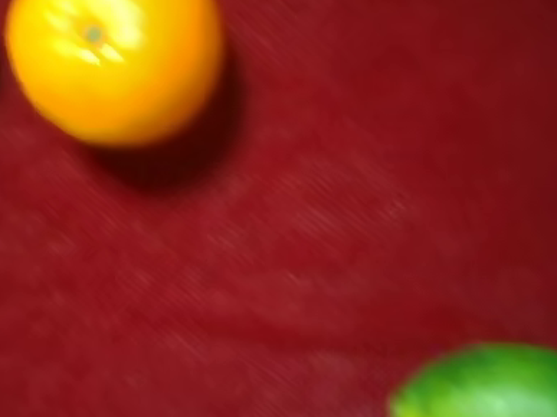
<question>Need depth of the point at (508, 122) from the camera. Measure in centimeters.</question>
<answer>Somewhere near 36.0 centimeters.</answer>
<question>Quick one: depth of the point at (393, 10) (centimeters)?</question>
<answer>It's roughly 35.9 centimeters from the lens.</answer>
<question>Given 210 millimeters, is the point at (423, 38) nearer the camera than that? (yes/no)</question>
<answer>no</answer>
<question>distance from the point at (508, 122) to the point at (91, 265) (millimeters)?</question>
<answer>The distance is about 181 millimeters.</answer>
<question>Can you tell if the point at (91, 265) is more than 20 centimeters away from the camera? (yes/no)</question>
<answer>yes</answer>
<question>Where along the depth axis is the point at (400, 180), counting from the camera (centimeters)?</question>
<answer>36.3 centimeters.</answer>
